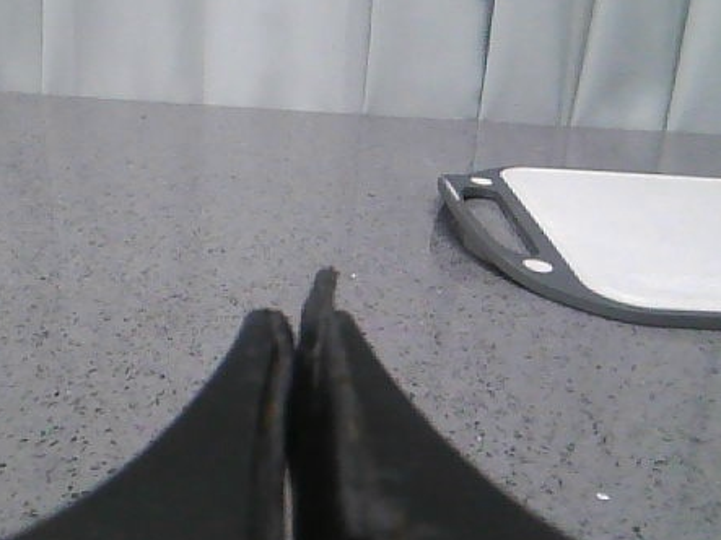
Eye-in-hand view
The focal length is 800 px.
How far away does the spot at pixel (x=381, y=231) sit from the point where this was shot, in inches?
19.1 inches
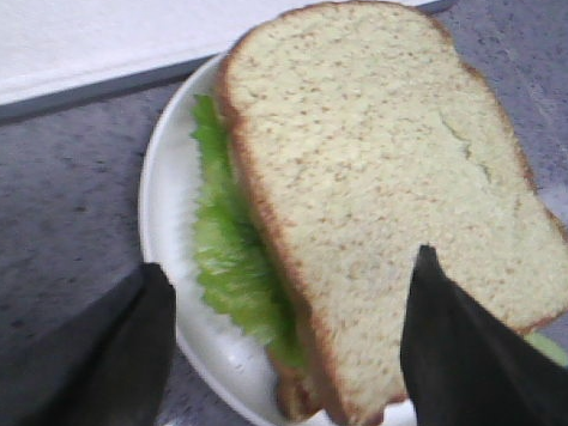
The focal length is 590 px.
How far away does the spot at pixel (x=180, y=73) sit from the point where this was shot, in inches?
9.9 inches
